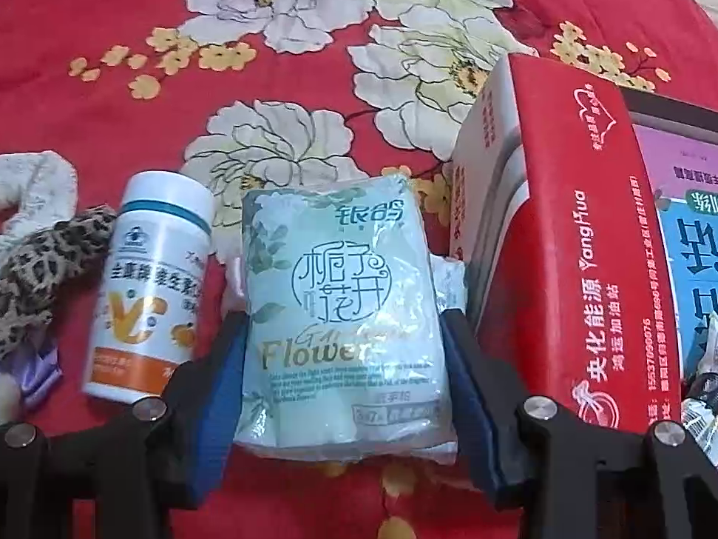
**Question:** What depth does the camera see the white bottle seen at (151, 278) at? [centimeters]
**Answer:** 17.9

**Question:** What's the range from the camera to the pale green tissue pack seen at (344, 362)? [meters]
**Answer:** 0.099

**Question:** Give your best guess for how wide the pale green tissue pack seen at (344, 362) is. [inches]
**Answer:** 1.8

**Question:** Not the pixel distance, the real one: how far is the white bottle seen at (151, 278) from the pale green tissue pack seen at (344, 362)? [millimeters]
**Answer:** 115

